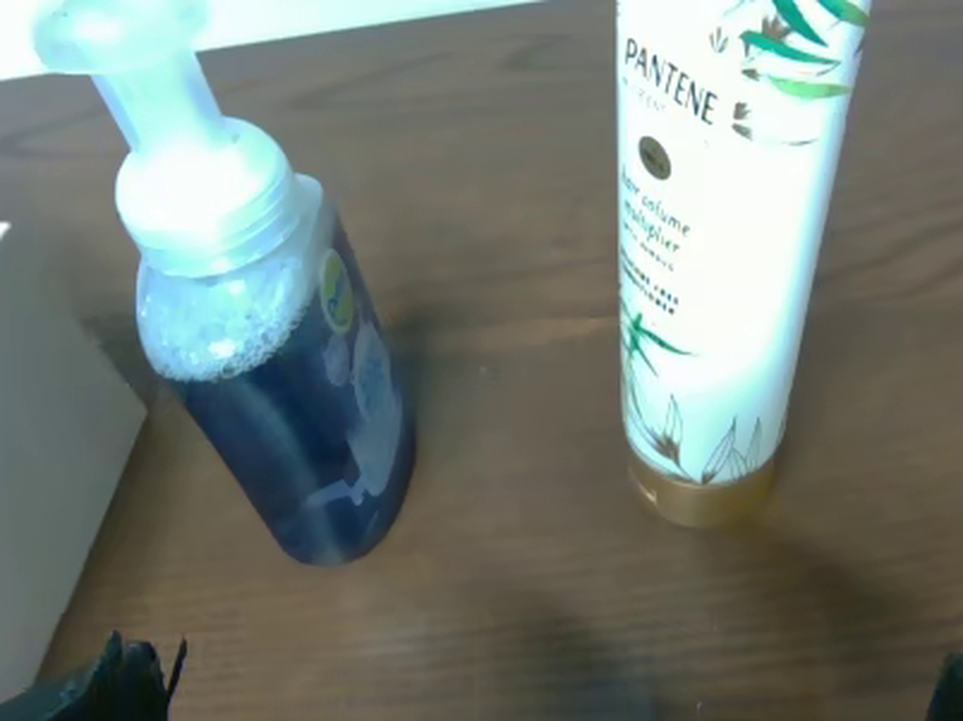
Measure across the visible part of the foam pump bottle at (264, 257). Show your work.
True size ≈ 5.5 cm
Edge pixels: (138, 305), (340, 229)
Size in the image = √((340 - 138)² + (305 - 229)²) = 216 px
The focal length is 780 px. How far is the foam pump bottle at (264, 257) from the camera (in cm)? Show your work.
Distance = focal length · true size / size in the image = 780 · 5.5 / 216 = 19.9 cm
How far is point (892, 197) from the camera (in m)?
0.35
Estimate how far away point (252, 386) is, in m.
0.20
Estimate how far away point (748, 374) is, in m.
0.20
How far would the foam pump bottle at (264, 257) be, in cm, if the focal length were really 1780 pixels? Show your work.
Distance = focal length · true size / size in the image = 1780 · 5.5 / 216 = 45.3 cm
